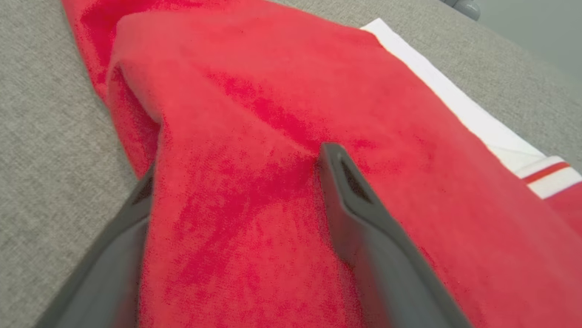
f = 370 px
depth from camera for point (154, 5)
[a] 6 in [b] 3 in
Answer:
a
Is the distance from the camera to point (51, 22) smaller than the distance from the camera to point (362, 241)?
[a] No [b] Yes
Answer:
a
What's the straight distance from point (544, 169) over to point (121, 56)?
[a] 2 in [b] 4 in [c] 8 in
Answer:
c
